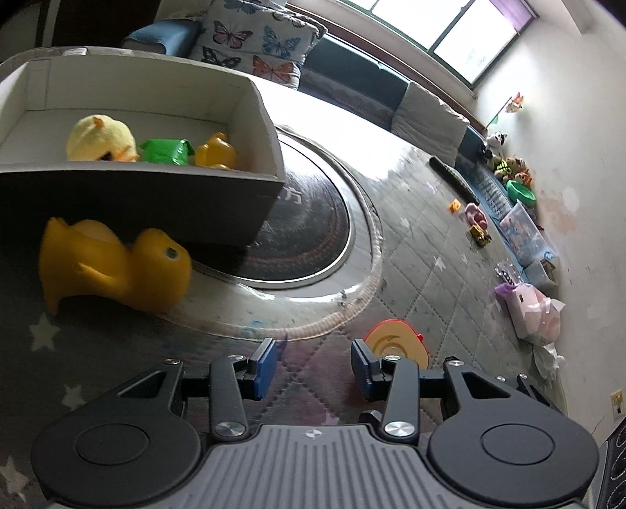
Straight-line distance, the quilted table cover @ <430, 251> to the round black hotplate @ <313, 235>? 7.3 inches
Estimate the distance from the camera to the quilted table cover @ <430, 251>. 14.7 inches
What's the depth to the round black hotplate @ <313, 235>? 11.0 inches
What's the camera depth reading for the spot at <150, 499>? 1.4 inches
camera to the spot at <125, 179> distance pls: 5.1 inches
